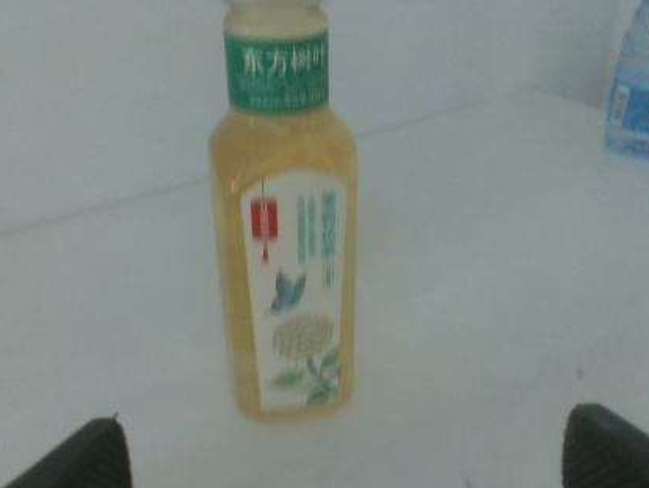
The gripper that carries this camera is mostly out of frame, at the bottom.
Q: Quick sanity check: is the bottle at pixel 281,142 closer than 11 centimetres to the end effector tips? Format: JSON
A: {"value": false}
